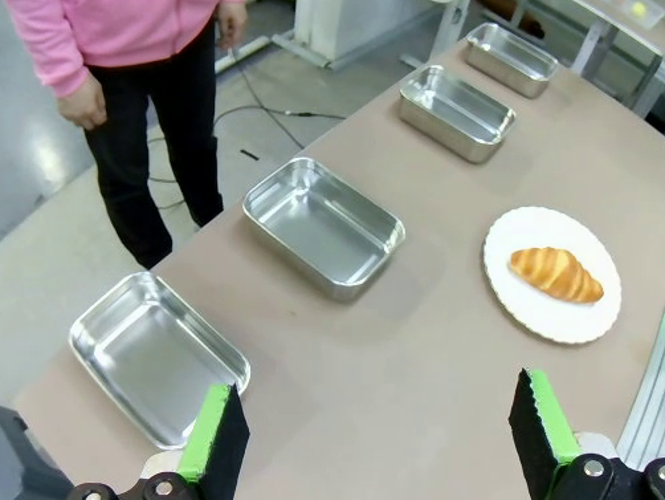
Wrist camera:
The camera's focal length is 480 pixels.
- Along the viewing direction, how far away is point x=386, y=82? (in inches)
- 89.5 inches
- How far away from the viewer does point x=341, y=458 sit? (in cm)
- 47.8 centimetres
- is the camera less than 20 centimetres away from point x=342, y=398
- No
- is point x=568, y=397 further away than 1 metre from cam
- No
